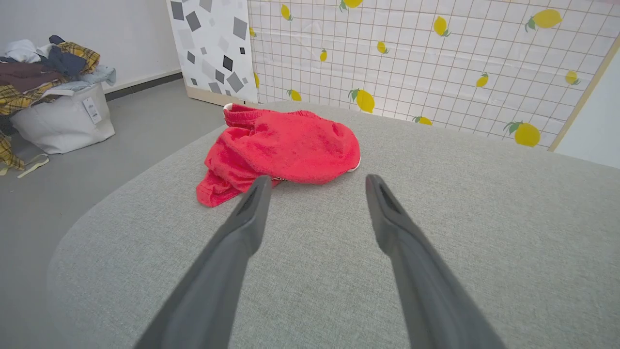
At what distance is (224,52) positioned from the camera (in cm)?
111.0

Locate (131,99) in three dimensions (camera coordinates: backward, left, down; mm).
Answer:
(-1373, 1022, -389)

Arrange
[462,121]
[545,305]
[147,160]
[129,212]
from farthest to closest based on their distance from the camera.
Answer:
[147,160], [462,121], [129,212], [545,305]

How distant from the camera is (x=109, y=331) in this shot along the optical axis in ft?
0.588

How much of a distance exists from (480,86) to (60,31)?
177.2cm

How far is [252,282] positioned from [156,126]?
1181 mm

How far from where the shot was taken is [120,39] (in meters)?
1.283

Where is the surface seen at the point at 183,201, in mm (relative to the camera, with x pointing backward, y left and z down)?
(-277, 144, 41)

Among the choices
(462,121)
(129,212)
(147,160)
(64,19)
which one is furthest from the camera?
(64,19)

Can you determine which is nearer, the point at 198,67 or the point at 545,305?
the point at 545,305

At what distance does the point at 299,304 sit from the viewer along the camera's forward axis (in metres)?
0.191

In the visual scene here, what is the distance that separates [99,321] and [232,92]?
116.6 centimetres

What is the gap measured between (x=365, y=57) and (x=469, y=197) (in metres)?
0.717

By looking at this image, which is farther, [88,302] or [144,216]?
[144,216]

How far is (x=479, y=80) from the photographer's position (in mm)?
735

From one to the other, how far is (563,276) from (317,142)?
0.265m

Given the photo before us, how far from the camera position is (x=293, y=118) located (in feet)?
0.920

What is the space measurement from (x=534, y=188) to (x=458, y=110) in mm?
596

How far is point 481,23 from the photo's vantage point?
2.187ft

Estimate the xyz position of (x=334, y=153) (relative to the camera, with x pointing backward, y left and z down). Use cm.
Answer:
(-28.8, -3.3, -1.6)

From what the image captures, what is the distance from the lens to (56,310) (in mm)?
201

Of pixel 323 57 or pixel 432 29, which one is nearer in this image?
pixel 432 29

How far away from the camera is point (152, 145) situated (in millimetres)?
1002
